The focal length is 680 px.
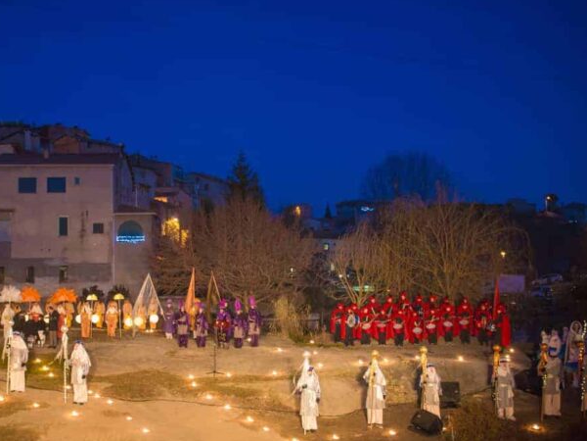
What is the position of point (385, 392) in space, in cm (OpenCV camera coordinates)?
(263, 493, 1969)

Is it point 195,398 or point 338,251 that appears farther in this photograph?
point 338,251

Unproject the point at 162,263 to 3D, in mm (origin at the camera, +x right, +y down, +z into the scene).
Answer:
(-8245, 2686, 42174)

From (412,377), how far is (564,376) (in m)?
5.34

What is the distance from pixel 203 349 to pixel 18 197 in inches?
1025

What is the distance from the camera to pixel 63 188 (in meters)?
44.6

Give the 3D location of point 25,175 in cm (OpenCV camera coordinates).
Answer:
(-1809, -303, 4448)

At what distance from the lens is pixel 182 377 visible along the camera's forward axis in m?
20.7

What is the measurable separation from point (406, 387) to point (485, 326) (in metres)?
5.60

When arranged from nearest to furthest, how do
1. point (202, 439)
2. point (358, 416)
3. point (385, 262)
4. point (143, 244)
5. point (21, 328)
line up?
1. point (202, 439)
2. point (358, 416)
3. point (21, 328)
4. point (385, 262)
5. point (143, 244)

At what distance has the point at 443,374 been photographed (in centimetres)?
2225

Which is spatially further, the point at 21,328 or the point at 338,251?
the point at 338,251

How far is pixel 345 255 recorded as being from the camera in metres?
35.5

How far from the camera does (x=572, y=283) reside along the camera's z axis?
5601cm

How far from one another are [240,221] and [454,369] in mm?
18684

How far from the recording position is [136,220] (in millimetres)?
45148

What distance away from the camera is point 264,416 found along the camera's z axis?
18858 millimetres

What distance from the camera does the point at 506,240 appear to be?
3658 centimetres

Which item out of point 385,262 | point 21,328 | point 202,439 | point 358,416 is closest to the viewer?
point 202,439

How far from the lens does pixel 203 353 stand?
2358cm

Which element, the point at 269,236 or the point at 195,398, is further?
the point at 269,236

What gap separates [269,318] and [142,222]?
14.6 meters

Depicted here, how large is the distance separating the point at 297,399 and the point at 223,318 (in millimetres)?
5537
